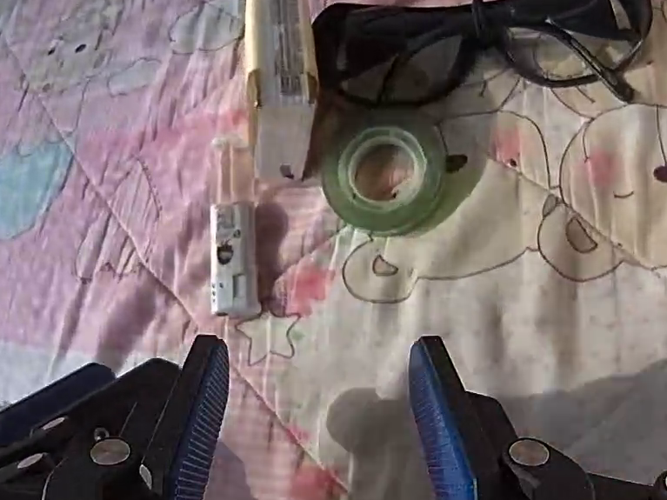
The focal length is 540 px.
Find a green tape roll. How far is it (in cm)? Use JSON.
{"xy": [399, 213], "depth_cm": 19.4}
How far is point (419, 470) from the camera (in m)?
0.158
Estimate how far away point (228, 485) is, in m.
0.180
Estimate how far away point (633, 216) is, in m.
0.162
